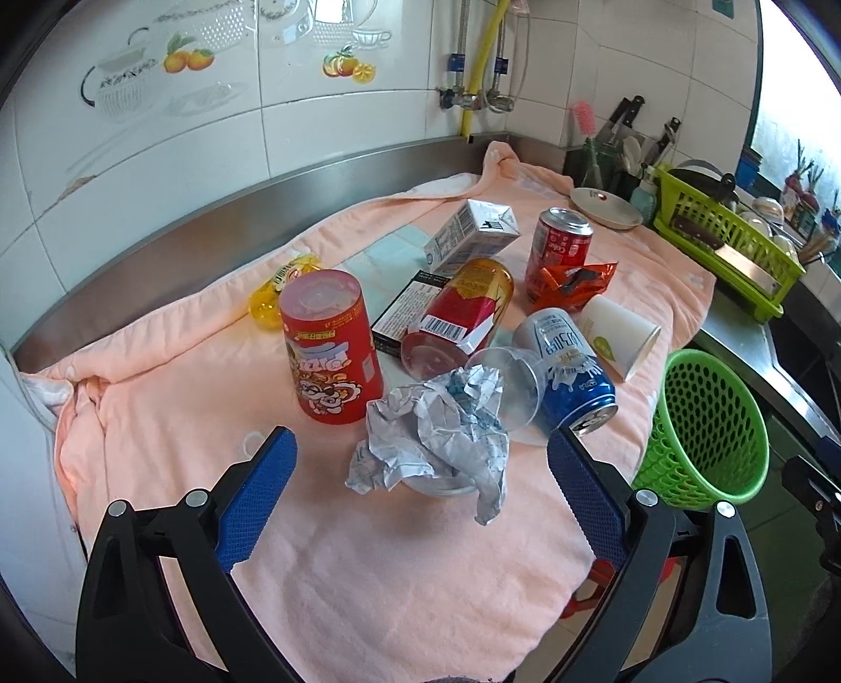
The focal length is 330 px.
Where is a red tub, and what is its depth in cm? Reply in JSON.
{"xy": [329, 350], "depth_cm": 20.0}
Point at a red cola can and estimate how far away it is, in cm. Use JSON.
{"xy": [560, 242], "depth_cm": 31.4}
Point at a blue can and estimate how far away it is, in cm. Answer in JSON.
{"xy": [571, 376], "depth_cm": 23.7}
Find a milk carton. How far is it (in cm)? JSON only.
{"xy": [473, 231], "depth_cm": 31.4}
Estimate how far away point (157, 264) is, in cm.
28.8
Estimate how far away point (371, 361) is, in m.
0.237
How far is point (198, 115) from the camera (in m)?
0.242
